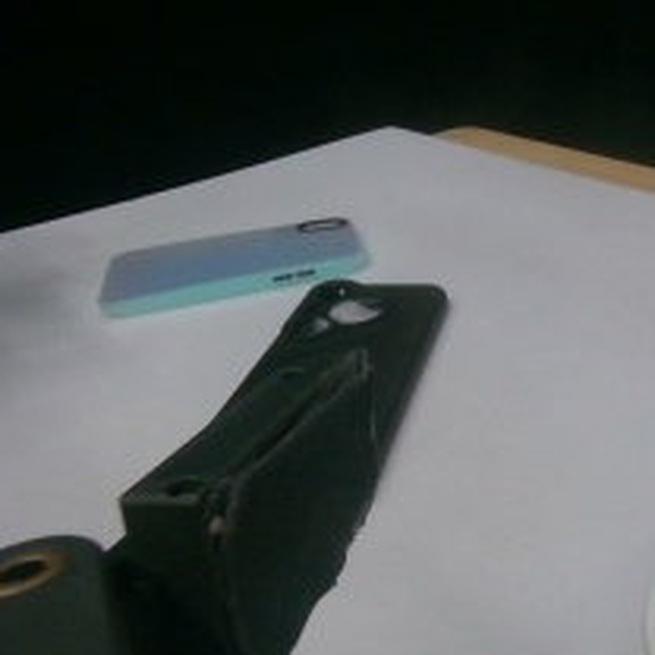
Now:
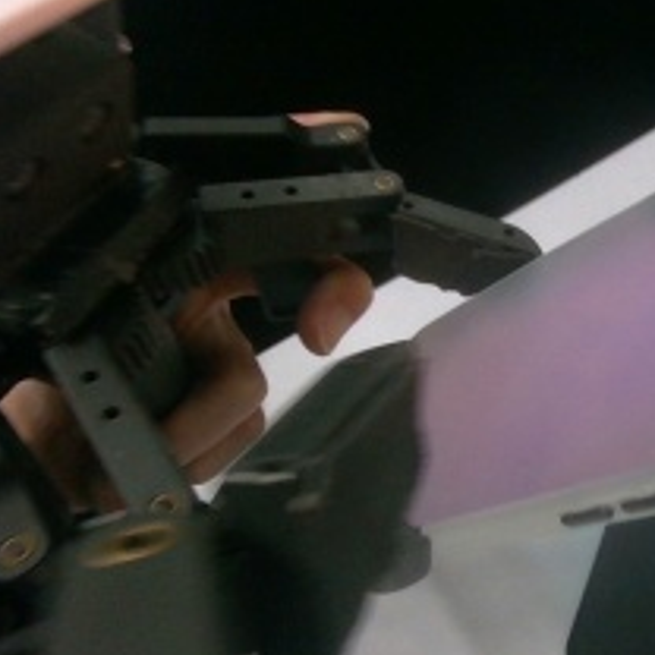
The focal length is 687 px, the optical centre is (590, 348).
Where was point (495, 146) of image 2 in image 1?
[207, 153]
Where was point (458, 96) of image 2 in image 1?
[167, 92]
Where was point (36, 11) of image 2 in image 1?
out of view
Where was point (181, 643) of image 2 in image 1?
on the gripper
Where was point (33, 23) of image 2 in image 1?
out of view
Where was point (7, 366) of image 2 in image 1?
out of view
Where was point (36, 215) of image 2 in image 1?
out of view
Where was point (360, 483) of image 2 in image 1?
on the gripper
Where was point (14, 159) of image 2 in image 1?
out of view
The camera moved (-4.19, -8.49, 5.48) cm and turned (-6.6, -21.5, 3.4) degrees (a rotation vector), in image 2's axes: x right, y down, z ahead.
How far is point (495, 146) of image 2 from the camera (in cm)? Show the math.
Match in image 1: (207, 153)
Lens distortion: small
With the camera's turn undone = (207, 153) rotated by (6.6, 21.5, -3.4) degrees = (479, 108)
Parallax in y = 108 - 146 = -38 px
Pixels from centre = 108 - 348 = -240 px
Depth = (focal length · move down - pixels from centre · move ahead) / parallax = (687 · (-8.49) - (-240) · 5.48) / (-38) = (-5832.63 - (-1315.2)) / (-38) = -4517.43 / (-38) = 118.9 cm
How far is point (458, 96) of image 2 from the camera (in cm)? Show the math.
Match in image 1: (167, 92)
Lens distortion: small
With the camera's turn undone = (167, 92) rotated by (6.6, 21.5, -3.4) degrees = (442, 58)
Parallax in y = 58 - 96 = -38 px
Pixels from centre = 58 - 348 = -290 px
Depth = (focal length · move down - pixels from centre · move ahead) / parallax = (687 · (-8.49) - (-290) · 5.48) / (-38) = (-5832.63 - (-1589.2)) / (-38) = -4243.43 / (-38) = 111.7 cm
